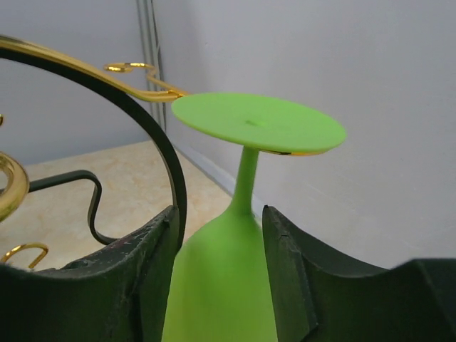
Operator: is the green stem on the gripper's right side
Write 1 for yes and 0 for no.
Robot: 1
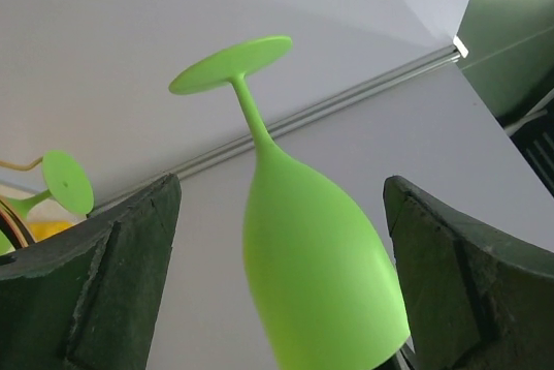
Operator: is the stem located at (238, 80) on the gripper's right side
Write 1 for yes and 0 for no.
Robot: 0
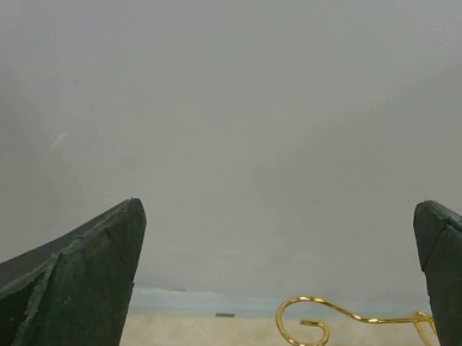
Operator: is the gold curl on the gripper's right side
Write 1 for yes and 0 for no.
Robot: 1
